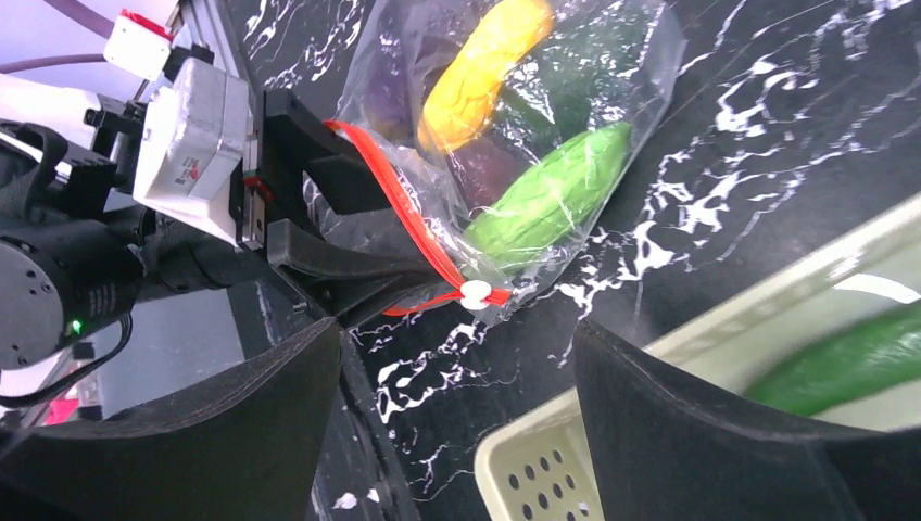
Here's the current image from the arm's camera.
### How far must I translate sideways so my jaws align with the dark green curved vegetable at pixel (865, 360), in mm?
165 millimeters right

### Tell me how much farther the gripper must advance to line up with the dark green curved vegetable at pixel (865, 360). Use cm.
0.8 centimeters

